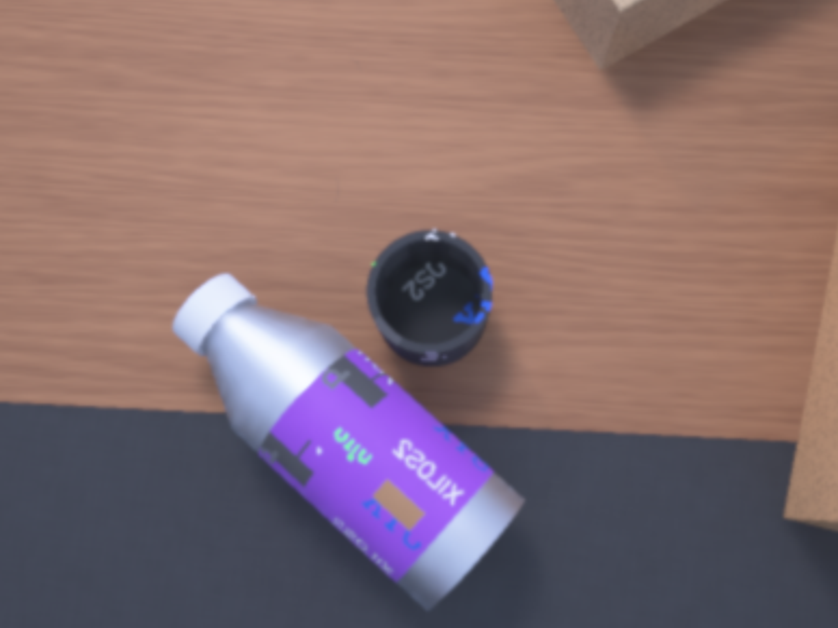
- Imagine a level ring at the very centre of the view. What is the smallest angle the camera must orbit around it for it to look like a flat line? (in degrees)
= 78
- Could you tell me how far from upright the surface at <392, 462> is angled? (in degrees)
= 80
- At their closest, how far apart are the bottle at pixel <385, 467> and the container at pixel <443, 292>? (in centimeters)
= 1.0
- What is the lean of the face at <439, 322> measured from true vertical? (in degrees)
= 90
